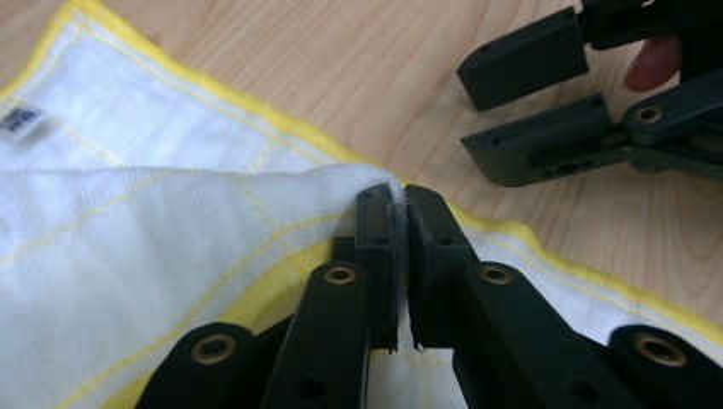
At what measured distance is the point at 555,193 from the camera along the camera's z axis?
0.449 feet

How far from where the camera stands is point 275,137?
0.136m

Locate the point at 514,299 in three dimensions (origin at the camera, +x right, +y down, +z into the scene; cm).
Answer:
(2.7, 1.7, 6.5)

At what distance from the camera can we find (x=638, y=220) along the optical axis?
135mm

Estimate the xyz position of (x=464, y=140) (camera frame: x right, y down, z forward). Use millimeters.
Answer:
(32, -20, 117)

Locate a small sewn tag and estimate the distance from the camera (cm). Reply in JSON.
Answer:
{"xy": [21, 120], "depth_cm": 12.9}

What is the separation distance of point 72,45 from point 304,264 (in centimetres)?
13.5

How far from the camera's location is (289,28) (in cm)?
16.2

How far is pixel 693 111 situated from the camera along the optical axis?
8.3cm

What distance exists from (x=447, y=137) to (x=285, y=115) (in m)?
0.063

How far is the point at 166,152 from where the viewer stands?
12.8cm

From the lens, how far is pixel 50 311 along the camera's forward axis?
0.104 m

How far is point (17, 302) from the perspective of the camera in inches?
4.08

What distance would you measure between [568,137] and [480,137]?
2.4 cm

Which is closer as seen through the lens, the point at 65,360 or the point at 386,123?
the point at 65,360

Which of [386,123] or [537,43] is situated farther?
[386,123]

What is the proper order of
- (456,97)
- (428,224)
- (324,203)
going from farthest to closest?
(456,97)
(324,203)
(428,224)

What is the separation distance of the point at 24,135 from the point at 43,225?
0.123 ft
